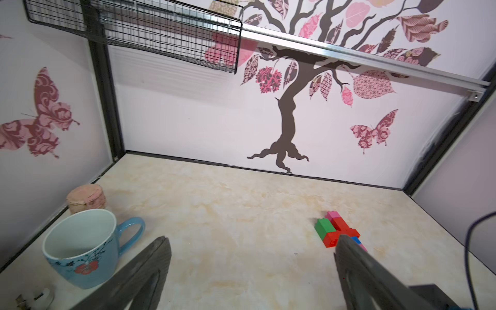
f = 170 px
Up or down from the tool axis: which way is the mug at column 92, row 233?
Down.

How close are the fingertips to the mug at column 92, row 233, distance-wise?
34.9 centimeters.

